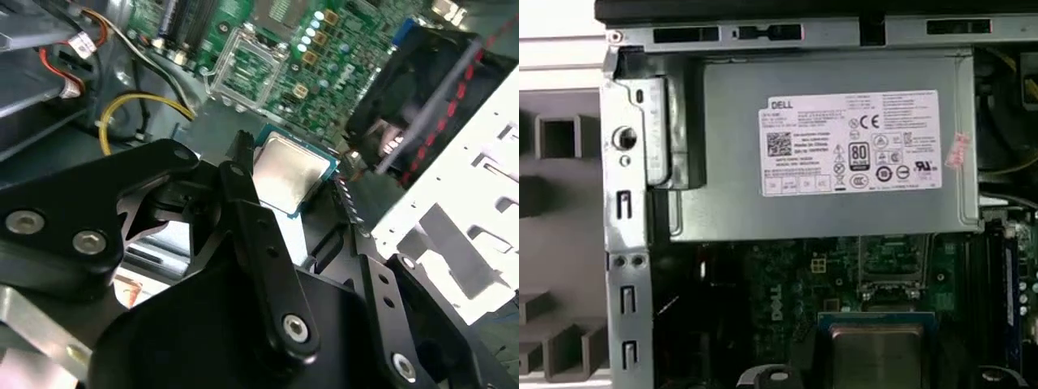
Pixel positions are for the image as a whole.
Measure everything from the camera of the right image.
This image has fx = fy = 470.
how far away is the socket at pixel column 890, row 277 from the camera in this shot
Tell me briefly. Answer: 341 millimeters, roughly.
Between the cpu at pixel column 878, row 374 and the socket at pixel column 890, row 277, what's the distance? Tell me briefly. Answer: It's about 195 millimeters.
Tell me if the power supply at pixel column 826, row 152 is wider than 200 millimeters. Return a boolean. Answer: false
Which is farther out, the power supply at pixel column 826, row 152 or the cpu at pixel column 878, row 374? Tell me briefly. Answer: That's the power supply.
